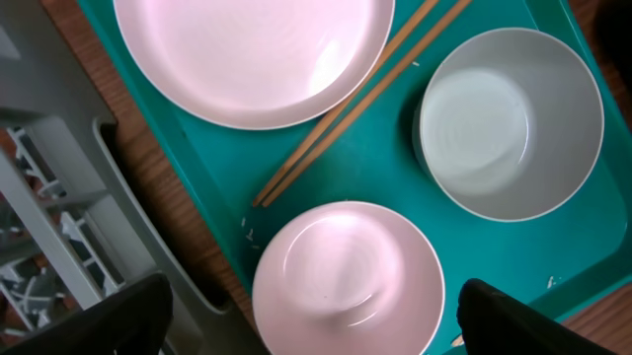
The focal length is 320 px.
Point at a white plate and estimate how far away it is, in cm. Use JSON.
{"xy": [255, 63], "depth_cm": 22.6}
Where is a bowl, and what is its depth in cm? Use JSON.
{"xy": [508, 129], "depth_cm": 24.3}
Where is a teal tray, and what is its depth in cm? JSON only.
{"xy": [569, 247], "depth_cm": 25.4}
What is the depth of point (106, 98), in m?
0.23
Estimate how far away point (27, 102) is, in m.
0.16
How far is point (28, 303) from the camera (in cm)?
21.6
